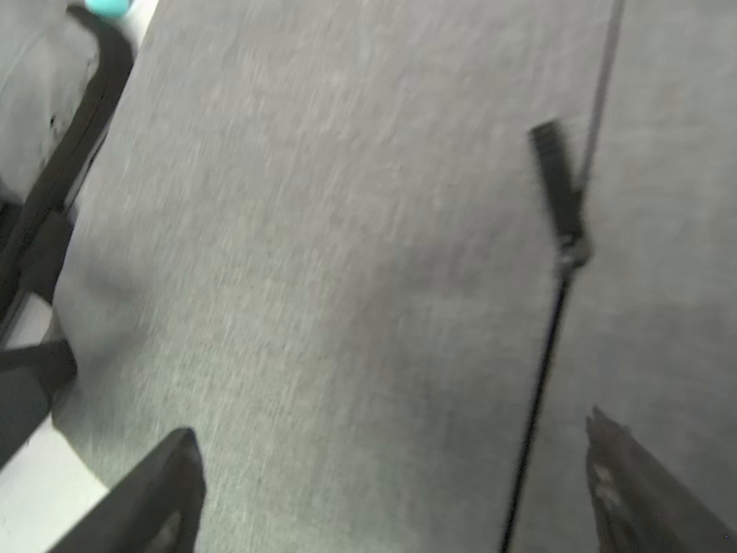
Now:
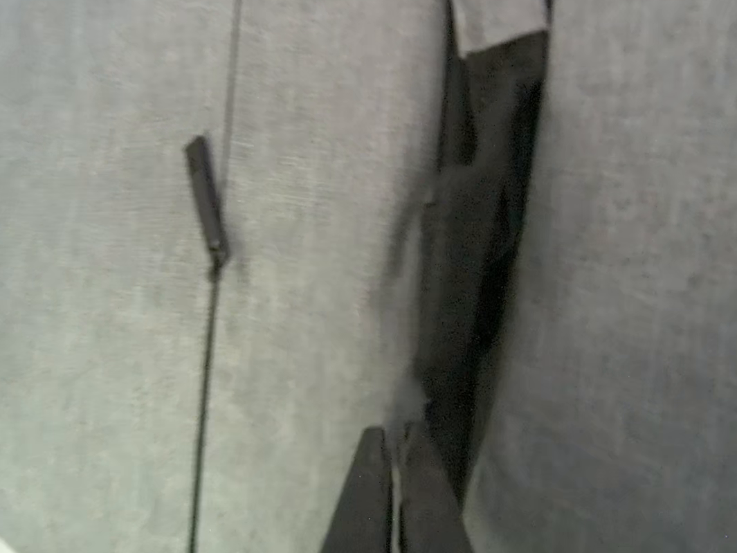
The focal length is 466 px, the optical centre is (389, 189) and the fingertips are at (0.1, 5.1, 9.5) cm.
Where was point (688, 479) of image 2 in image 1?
out of view
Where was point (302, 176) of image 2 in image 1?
[694, 183]
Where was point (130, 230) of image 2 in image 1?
[431, 208]
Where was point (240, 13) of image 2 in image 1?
[623, 4]
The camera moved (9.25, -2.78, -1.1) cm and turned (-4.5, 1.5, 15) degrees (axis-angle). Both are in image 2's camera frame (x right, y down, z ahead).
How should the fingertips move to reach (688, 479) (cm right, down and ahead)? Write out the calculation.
Match in image 1: out of view, so can't triangulate
Depth by eye ≈ 7.8 cm
Right of the camera ≈ 5.0 cm
Down from the camera ≈ 4.5 cm
Offset = (right, down, depth) - fingertips = (5.0, 4.5, 7.8) - (0.1, 5.1, 9.5) = (4.9, -0.6, -1.7) cm
Between the fingers? maybe
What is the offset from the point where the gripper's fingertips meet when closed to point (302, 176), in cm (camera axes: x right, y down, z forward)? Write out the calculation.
Match in image 1: (694, 183)
Lens distortion: small
Corrected for the turn = (694, 183) rotated by (4.5, -1.5, -15) degrees = (664, 70)
Shift in x = 664 - 302 = 362 px
Pixels from centre = 664 - 389 = 275 px
Depth = (focal length · move right - pixels from centre · move ahead) / shift = (466 · 9.25 - 275 · (-1.1)) / 362 = (4310.5 - (-302.5)) / 362 = 4613 / 362 = 12.7 cm
Right of the camera = (x - centre x) · depth / focal length = (302 - 389) · 12.7 / 466 = -2.4 cm
Down from the camera = (y - centre y) · depth / focal length = (176 - 189) · 12.7 / 466 = -0.4 cm
Offset = (right, down, depth) - fingertips = (-2.4, -0.4, 12.7) - (0.1, 5.1, 9.5) = (-2.5, -5.5, 3.2) cm
Between the fingers? no
